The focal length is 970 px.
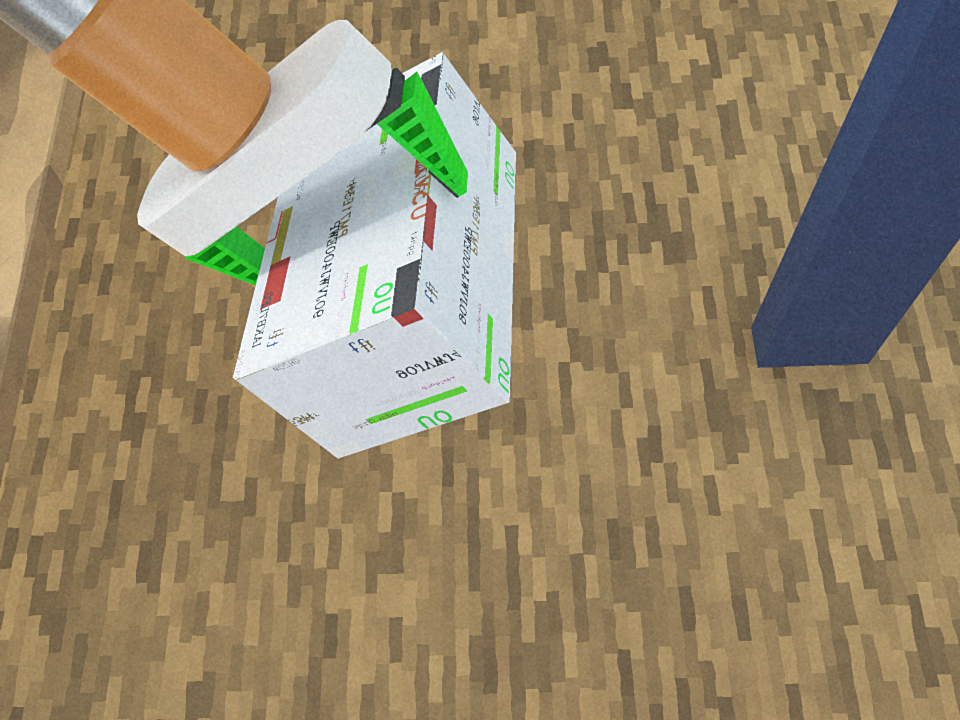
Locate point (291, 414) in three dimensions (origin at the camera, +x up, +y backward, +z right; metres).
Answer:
(-0.023, -0.407, -0.079)

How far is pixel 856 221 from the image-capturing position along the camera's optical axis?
1280 mm

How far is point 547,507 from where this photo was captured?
158.1cm

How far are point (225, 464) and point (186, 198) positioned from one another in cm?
130.8

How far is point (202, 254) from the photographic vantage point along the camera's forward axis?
17.39 inches

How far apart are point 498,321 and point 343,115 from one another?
0.108m

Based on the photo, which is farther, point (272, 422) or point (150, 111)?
point (272, 422)

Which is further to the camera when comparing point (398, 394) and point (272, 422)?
point (272, 422)

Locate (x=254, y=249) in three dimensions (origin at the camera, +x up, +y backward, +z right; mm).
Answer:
(51, -447, -104)

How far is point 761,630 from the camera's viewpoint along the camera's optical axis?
148.2 centimetres

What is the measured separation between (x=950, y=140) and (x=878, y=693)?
2.657ft

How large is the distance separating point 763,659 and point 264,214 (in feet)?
3.882

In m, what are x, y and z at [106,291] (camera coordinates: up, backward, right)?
(0.127, -1.796, -0.692)

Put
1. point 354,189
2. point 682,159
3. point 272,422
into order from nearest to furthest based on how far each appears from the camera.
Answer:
point 354,189, point 272,422, point 682,159

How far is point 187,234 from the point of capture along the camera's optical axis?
40.4 centimetres

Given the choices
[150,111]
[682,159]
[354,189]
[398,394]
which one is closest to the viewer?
[150,111]

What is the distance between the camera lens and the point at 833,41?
200.0 cm

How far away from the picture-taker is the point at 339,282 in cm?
38.7

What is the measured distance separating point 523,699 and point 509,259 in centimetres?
115.2

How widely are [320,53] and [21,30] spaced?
0.103 m

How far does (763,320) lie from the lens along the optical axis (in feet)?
5.335

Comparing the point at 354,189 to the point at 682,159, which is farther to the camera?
the point at 682,159

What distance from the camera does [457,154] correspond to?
40.2cm
